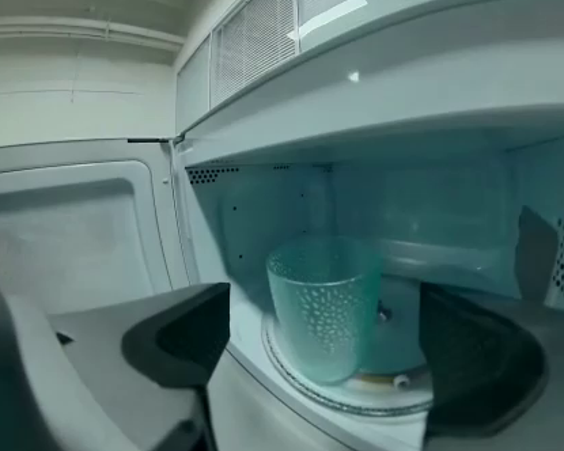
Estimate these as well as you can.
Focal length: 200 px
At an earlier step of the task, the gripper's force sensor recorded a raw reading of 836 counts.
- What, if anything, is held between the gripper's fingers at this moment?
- Nothing; the fingers are open.
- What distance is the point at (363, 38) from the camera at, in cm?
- 4.3 cm
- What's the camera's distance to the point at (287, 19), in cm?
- 79.6 cm
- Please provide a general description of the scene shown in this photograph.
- The photograph shows the interior of an open white microwave oven, with its door swung out to the left. A translucent green cup with a dimpled surface stands inside on the turntable area. Two dark-tipped gripper fingers extend into view from the lower left and lower right.
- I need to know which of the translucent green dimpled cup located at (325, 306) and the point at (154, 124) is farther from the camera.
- the point at (154, 124)
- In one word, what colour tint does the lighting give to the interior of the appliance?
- Teal
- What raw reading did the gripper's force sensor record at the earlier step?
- The force sensor recorded a raw reading of 836 counts.
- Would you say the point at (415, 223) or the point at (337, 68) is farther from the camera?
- the point at (415, 223)
